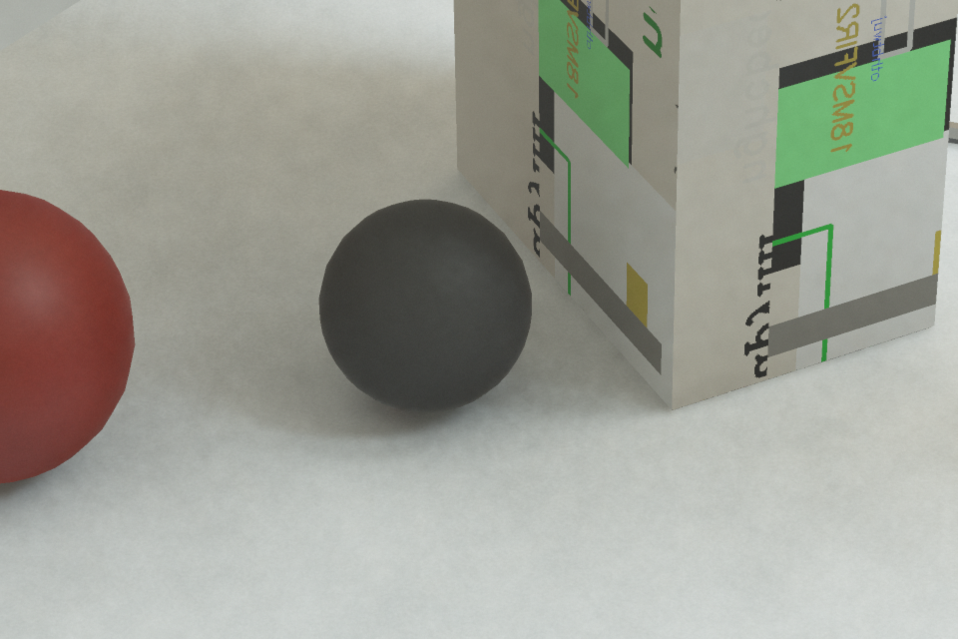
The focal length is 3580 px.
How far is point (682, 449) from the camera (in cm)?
71.4
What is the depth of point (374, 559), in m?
0.688
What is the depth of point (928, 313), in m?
0.742
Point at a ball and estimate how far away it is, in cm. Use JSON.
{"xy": [425, 306], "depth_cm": 69.7}
